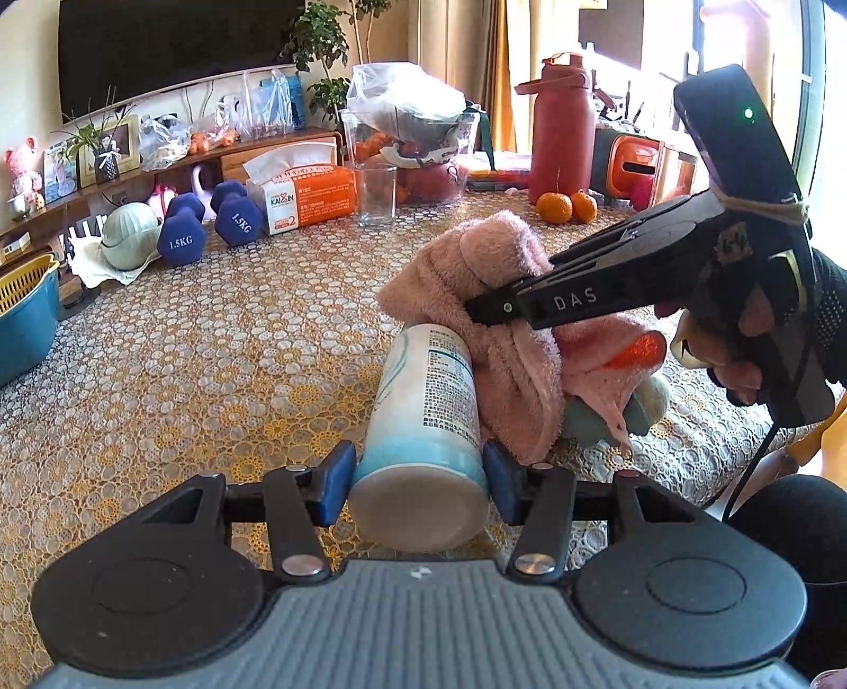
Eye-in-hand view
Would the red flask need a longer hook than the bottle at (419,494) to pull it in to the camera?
yes

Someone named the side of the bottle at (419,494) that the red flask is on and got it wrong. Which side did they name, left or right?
left

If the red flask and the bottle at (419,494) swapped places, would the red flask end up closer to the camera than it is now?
yes

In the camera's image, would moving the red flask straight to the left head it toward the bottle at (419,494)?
yes

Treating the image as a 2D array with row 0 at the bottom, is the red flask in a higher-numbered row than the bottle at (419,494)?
yes

